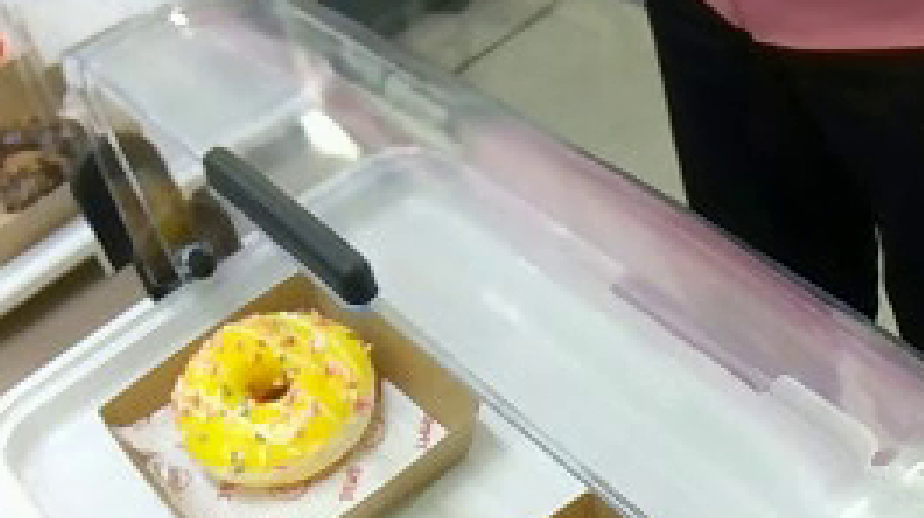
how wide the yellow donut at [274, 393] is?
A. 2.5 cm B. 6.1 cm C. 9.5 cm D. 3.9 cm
C
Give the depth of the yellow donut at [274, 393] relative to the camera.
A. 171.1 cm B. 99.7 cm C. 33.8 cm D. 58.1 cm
D
